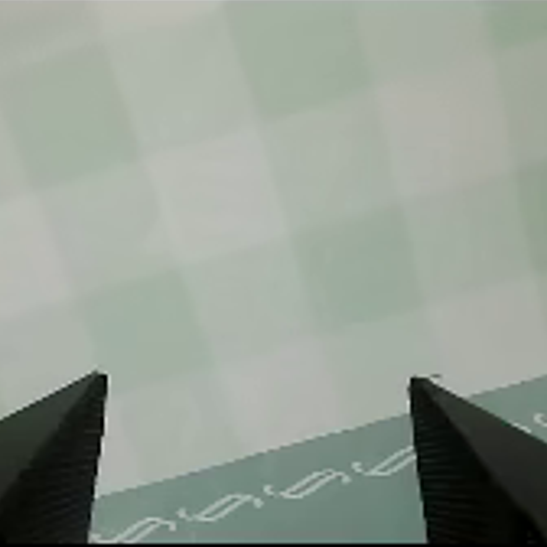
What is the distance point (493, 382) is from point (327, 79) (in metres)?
0.126

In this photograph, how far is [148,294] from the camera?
0.906 feet

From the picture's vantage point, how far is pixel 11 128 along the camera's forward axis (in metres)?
0.259

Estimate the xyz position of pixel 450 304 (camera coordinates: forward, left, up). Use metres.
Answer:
(0.279, -0.063, -0.011)

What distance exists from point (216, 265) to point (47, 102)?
0.256 feet

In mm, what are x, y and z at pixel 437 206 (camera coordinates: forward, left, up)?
(268, -56, 23)

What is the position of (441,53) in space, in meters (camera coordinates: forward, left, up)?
(0.253, -0.054, 0.071)

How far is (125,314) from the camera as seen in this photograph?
27.8cm

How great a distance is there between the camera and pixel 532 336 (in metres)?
0.283

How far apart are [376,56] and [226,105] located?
5.1 centimetres

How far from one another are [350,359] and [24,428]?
19.5cm

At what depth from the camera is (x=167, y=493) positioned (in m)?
0.300

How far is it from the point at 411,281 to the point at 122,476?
5.20 inches

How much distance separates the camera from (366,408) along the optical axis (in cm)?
29.0

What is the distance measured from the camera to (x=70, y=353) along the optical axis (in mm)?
282

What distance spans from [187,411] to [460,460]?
0.203 meters

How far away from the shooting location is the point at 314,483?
29.9 cm

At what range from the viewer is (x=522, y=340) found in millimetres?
283
